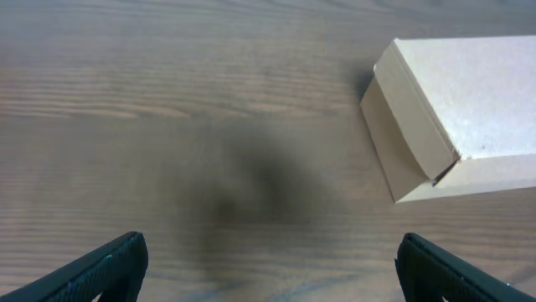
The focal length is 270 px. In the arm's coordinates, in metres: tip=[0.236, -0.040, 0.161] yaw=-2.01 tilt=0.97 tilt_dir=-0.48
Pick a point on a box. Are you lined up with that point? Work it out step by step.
Box: at (449, 101)
Where the gripper would land if it went straight down: (257, 282)
Offset right in the image ≈ 0.150 m
Offset up in the image ≈ 0.128 m
Image right, in the arm's axes = (cos(yaw), sin(yaw)) = (cos(-2.01), sin(-2.01)) = (-0.425, -0.905)
Image up, in the arm's axes = (-sin(yaw), cos(yaw)) = (0.905, -0.425)
Move = offset right × image right + offset up × image up = 0.150 × (-0.425, -0.905) + 0.128 × (0.905, -0.425) = (0.052, -0.190) m
New position = tip + move = (0.236, -0.040) + (0.052, -0.190) = (0.288, -0.230) m
Length of the move = √(0.052² + (-0.190)²) = 0.197 m
Lined up (within 0.02 m)? 0.197 ≥ 0.02, so no
